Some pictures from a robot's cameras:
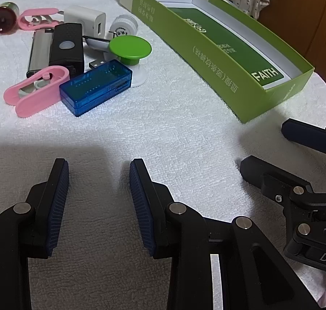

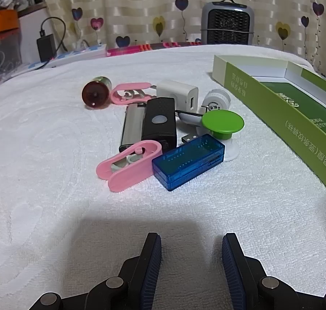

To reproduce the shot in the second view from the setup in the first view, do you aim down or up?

up

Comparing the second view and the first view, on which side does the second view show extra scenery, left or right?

left

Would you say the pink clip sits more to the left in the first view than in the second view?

yes

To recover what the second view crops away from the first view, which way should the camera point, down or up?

down

